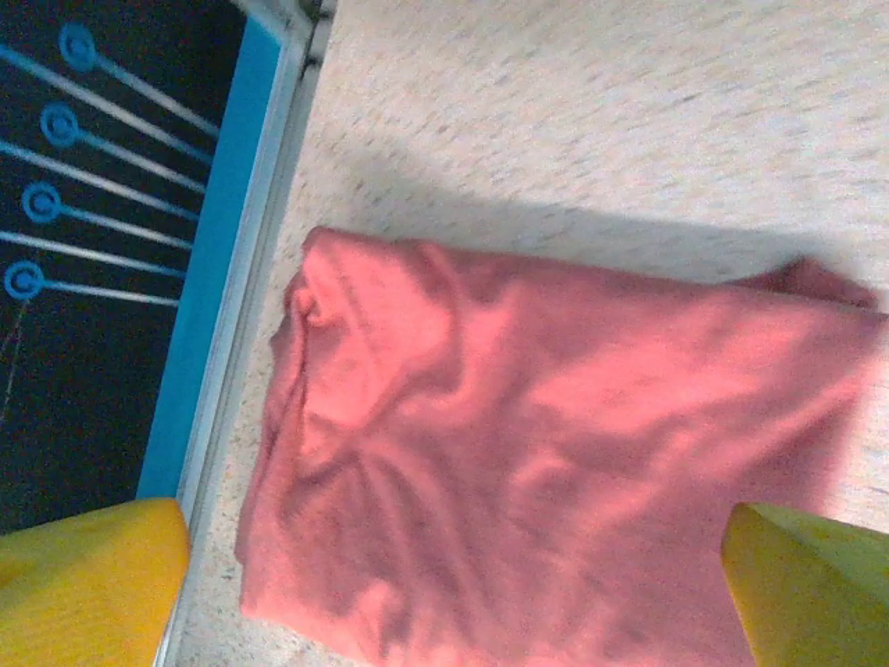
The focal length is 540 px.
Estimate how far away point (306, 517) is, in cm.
24.6
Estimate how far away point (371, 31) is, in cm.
30.5
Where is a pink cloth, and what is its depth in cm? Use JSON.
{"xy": [514, 445], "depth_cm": 22.9}
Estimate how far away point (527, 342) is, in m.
0.226
